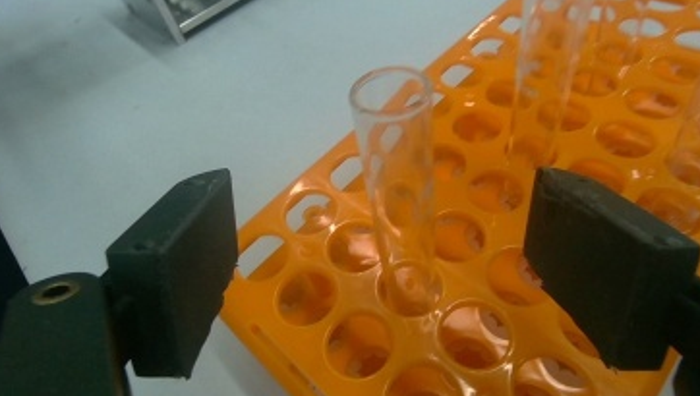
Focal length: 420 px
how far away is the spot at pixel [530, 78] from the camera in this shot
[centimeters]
11.2 centimeters

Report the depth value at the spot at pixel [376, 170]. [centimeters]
8.3 centimeters

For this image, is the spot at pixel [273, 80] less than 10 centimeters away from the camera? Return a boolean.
false

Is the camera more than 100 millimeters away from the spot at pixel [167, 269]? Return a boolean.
false

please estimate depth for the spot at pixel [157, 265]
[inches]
2.6 inches

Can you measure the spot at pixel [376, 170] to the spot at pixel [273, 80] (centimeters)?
22.0 centimeters

